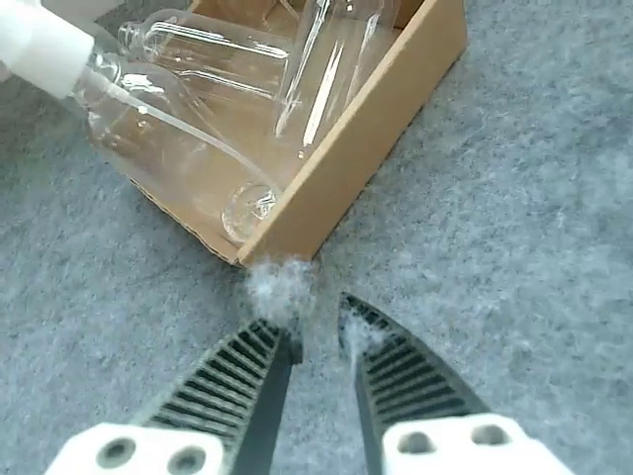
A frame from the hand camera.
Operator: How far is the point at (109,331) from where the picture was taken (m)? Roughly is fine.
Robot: around 0.25 meters
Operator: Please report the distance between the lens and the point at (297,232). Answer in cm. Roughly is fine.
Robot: around 19 centimeters
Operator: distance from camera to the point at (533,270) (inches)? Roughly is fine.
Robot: around 6 inches
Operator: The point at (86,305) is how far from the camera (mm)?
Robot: around 262 millimeters
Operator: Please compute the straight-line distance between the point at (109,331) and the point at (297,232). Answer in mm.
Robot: around 132 millimeters
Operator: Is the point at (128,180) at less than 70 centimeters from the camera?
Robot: yes
